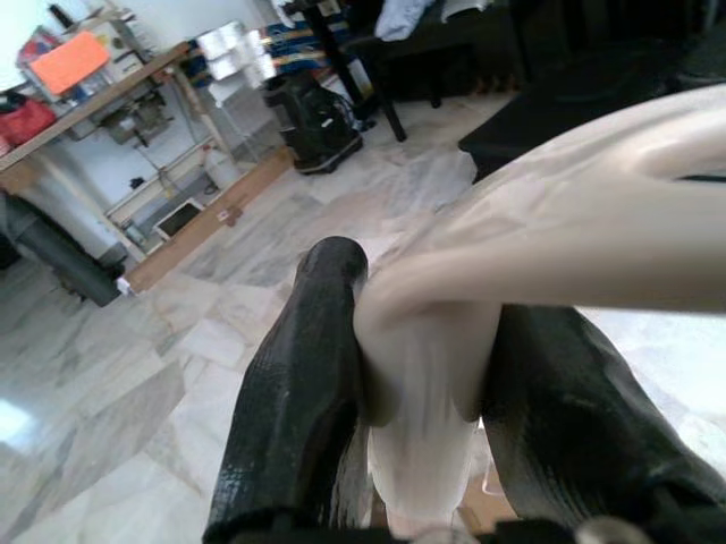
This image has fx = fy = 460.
Measured in 3D, the distance from point x=337, y=315 to point x=492, y=317 is 2.3 cm.
The distance from the camera to point x=370, y=325 is 6.4 cm.
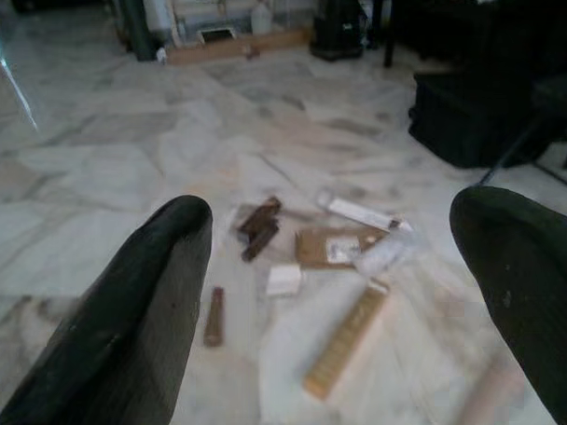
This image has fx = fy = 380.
Measured in 3D, the distance from point x=452, y=396 to point x=311, y=186 is 75.1 cm.
The distance from the camera to point x=233, y=298 is 96.3 cm.
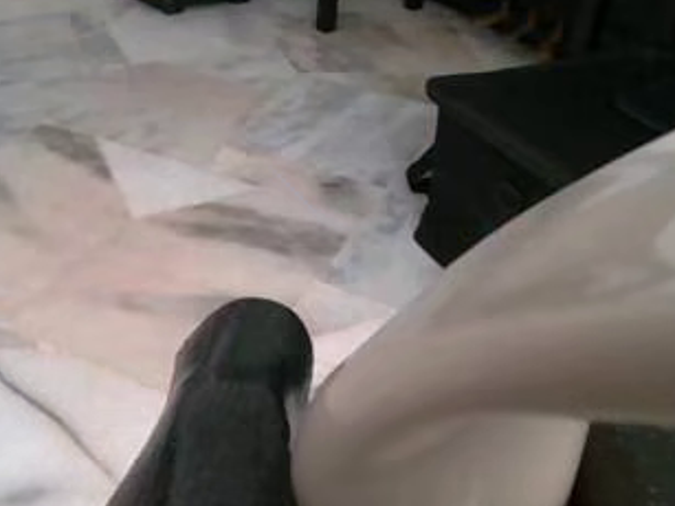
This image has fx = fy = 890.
Measured in 3D, the distance from point x=122, y=320 to point x=47, y=276 is 14.0 cm.
The distance from the camera to point x=146, y=201 is 132.7 cm.
